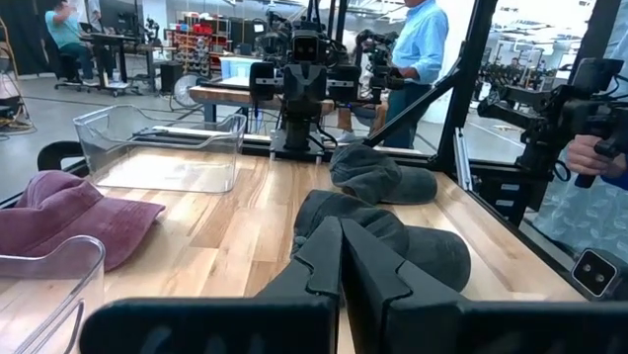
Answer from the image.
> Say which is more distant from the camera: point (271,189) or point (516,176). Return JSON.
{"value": "point (516,176)"}
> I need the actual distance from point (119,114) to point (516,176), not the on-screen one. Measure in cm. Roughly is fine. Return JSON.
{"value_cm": 95}
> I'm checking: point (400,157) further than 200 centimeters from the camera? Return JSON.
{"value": false}
